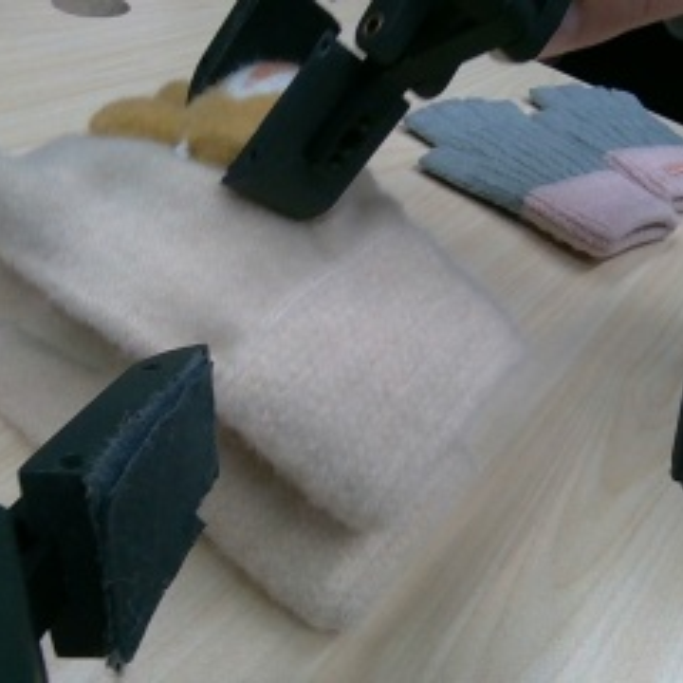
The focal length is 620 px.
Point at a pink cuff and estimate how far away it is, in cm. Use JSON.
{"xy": [590, 209], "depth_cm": 30.4}
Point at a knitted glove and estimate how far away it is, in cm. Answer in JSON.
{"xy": [599, 118], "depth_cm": 41.7}
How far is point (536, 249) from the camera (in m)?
0.307
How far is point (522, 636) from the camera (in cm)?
16.8
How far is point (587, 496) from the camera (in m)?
0.206
